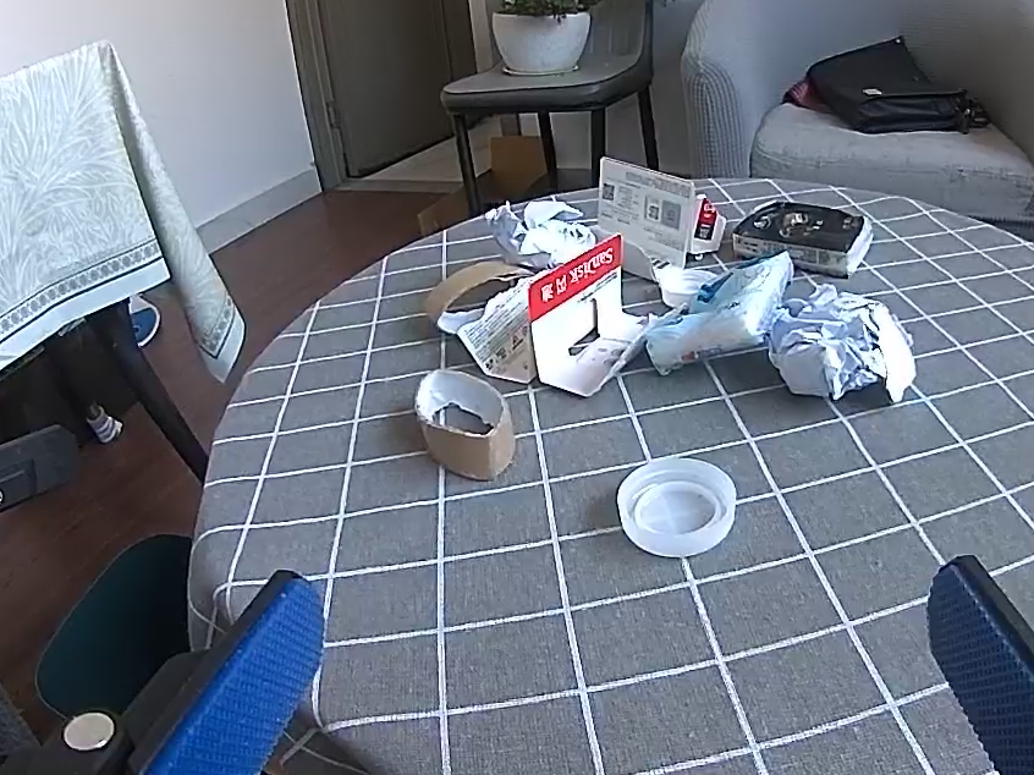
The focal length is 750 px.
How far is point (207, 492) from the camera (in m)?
0.28
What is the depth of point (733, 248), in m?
0.45
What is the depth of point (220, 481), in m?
0.29
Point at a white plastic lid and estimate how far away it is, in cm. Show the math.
Pixel: (676, 506)
Edges: (619, 507), (735, 507)
Size in pixels = 735 - 619 = 116 px
True size ≈ 4.0 cm
Distance from the camera = focal length * true size / size in pixels = 750 * 4.0 / 116 = 25.9 cm
